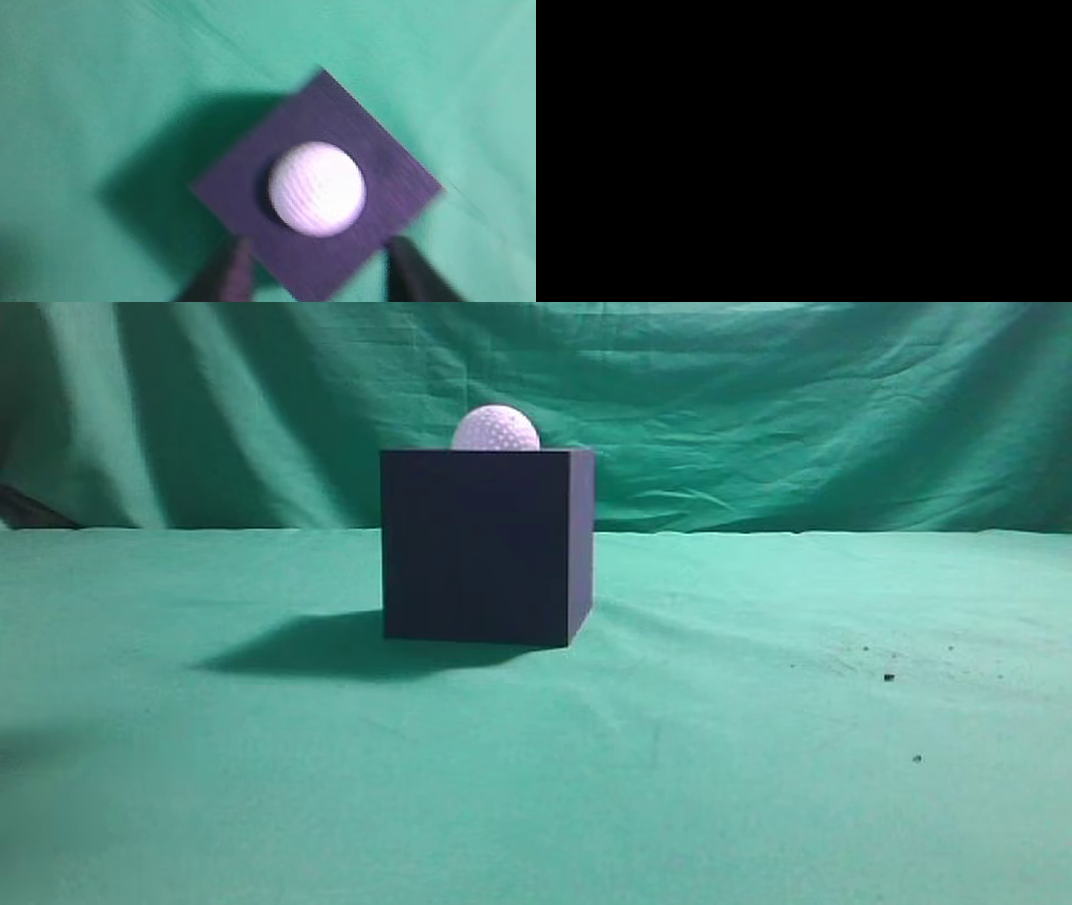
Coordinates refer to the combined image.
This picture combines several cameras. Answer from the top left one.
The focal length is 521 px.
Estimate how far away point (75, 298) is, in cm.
32.0
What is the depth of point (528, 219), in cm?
32.0
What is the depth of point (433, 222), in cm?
32.2
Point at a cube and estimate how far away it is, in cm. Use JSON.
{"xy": [393, 185], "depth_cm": 23.8}
